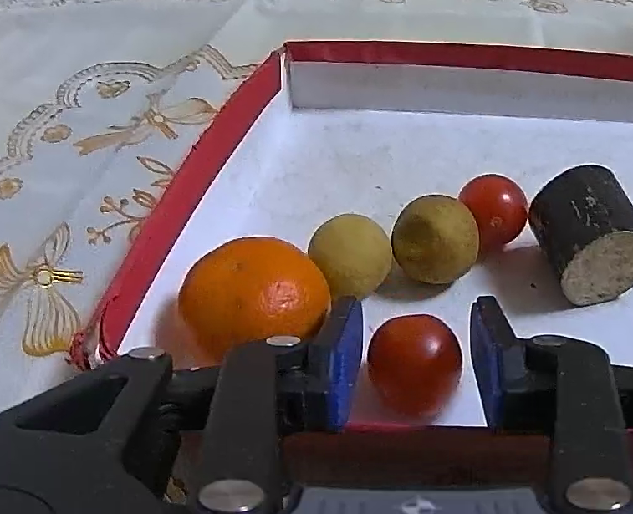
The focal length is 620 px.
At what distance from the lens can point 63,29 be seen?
44.1 cm

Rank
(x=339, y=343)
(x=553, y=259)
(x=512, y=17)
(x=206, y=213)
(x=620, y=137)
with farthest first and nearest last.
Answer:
(x=512, y=17) > (x=620, y=137) > (x=206, y=213) > (x=553, y=259) > (x=339, y=343)

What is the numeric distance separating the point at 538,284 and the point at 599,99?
122 millimetres

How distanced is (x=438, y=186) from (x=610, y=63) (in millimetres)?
108

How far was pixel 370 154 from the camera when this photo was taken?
0.885 feet

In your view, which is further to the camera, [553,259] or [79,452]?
[553,259]

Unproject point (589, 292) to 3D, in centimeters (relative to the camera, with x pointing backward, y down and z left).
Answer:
(-18.8, 1.3, -8.6)

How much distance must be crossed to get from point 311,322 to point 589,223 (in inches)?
3.49

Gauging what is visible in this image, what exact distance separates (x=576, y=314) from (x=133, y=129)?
23.0 cm

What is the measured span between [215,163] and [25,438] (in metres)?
0.170

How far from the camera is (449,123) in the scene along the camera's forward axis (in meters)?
0.283

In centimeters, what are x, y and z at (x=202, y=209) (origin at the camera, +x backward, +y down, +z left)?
(-22.1, -1.6, 4.1)

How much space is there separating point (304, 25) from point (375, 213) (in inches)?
8.32

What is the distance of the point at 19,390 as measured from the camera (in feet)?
0.603

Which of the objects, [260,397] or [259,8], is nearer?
[260,397]

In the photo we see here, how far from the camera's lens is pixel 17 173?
0.935 ft

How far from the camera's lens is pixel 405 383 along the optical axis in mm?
151

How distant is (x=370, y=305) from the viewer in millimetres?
203

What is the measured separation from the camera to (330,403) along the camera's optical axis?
0.102 metres

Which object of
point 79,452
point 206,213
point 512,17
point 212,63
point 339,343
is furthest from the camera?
point 512,17

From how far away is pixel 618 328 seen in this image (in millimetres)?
184

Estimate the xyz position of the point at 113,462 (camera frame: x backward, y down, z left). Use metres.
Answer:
(-0.071, 0.025, 0.025)

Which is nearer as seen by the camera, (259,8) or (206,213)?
(206,213)
